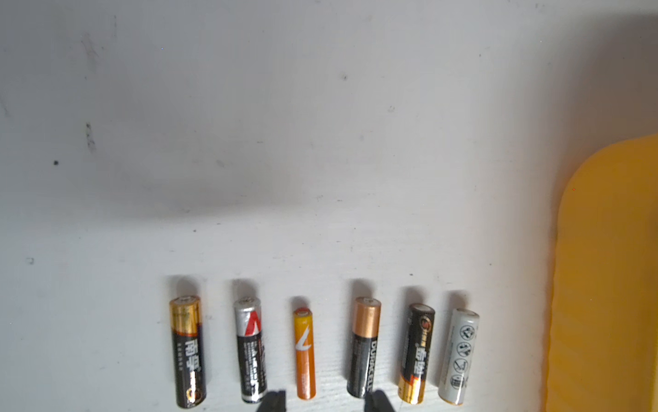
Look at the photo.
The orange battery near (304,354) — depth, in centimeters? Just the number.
15.5
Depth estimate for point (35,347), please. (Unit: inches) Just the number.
5.6
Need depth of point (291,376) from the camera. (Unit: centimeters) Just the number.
16.3
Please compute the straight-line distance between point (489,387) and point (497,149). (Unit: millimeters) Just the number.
133
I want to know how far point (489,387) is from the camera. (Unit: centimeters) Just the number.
18.4
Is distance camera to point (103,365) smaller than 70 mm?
no
